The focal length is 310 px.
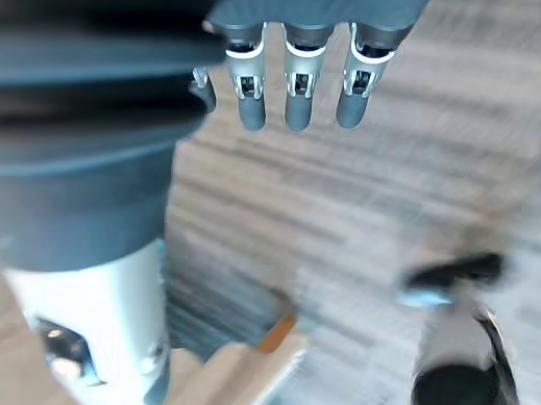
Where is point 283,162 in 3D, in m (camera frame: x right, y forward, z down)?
(0.028, 0.700, -0.089)

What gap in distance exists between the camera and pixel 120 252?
7.9cm

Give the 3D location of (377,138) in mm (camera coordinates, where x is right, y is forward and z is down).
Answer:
(200, 581, -119)

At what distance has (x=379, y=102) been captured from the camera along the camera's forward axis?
1.845 feet

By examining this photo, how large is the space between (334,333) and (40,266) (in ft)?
2.575

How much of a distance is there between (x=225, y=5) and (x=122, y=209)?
51 mm

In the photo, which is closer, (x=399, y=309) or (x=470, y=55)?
(x=470, y=55)

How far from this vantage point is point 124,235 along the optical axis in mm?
76

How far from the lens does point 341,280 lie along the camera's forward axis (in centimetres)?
70.9

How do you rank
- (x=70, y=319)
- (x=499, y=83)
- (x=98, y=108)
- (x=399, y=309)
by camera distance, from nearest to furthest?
(x=98, y=108) → (x=70, y=319) → (x=499, y=83) → (x=399, y=309)

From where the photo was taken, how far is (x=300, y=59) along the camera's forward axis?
13.0cm

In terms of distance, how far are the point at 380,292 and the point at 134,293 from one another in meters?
0.660

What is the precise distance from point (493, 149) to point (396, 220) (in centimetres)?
19.6

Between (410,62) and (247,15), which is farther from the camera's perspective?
(410,62)

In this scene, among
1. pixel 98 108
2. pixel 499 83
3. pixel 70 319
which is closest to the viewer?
pixel 98 108

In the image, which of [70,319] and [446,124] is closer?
[70,319]

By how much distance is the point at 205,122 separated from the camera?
77.7 centimetres

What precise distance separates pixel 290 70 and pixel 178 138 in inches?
3.58

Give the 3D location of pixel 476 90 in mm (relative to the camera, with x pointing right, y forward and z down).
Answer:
(319, 477, -174)

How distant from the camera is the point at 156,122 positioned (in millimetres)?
62

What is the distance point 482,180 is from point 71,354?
584 mm

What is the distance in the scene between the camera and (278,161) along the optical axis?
0.704m

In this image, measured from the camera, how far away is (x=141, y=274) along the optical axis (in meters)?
0.089
